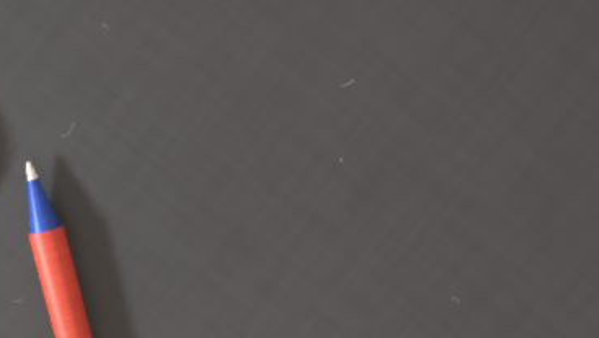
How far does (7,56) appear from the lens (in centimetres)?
34.0

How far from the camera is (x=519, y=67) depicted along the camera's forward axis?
0.38m

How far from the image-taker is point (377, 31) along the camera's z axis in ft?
1.20

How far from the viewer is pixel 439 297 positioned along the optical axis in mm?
379

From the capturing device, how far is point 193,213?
0.36 metres

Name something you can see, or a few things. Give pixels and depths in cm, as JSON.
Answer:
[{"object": "marker", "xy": [59, 280], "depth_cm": 33.5}]

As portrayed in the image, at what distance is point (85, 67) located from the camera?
34.6 centimetres
